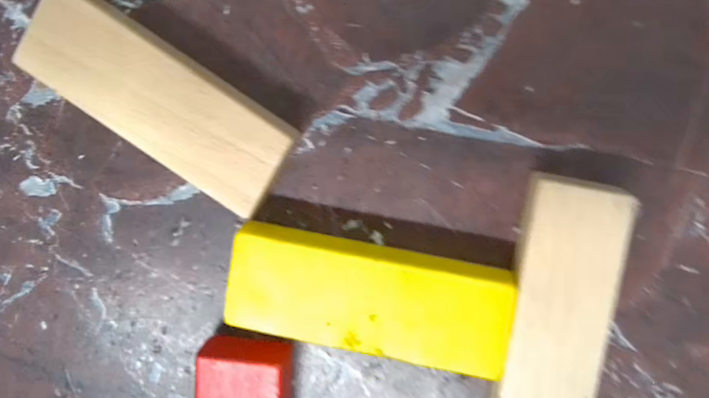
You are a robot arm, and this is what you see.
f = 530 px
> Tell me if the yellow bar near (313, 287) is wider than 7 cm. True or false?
False
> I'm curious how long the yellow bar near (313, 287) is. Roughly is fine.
It comes to about 9 cm.
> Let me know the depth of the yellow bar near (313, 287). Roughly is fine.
It's about 17 cm away.
